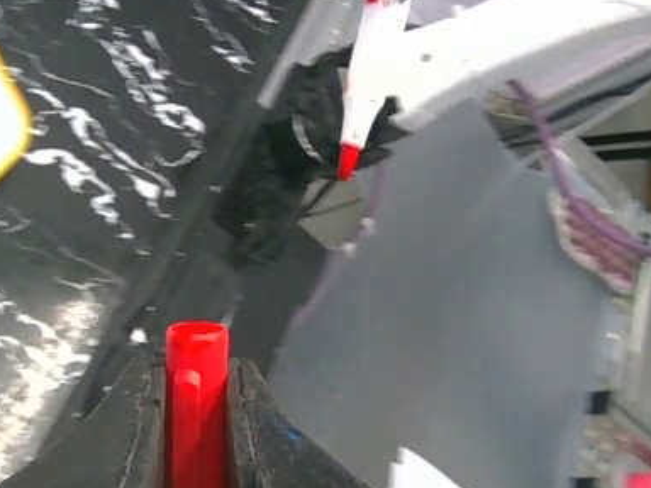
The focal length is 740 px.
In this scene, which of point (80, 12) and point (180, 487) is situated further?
point (80, 12)

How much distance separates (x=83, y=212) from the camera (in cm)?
53.7

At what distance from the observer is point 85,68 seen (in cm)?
57.4

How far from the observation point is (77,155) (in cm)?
54.7

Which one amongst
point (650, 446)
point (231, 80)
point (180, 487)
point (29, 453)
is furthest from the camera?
point (650, 446)

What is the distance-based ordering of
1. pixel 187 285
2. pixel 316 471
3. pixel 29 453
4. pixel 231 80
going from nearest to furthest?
pixel 316 471
pixel 29 453
pixel 187 285
pixel 231 80

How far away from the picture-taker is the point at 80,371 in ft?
1.64

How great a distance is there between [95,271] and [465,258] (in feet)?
1.36

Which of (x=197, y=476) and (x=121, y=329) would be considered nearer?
(x=197, y=476)

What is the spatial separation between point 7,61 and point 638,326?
0.80 metres

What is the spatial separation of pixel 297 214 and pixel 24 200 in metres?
0.24

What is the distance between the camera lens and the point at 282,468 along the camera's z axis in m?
0.09

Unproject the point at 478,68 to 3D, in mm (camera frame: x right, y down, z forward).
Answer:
(99, -117, 520)

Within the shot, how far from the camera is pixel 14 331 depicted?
1.570ft

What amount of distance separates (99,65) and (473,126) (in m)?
0.46

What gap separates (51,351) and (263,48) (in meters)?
0.36

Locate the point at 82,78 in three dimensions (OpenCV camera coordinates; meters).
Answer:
(-0.195, -0.132, 0.569)

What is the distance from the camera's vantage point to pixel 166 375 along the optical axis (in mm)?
125

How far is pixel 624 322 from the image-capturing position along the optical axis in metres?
0.96

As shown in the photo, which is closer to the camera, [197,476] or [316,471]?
[316,471]

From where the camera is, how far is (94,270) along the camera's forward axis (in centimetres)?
53.0

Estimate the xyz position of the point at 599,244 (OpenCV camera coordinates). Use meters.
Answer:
(0.322, 0.003, 0.943)

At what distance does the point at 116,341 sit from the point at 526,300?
0.49m
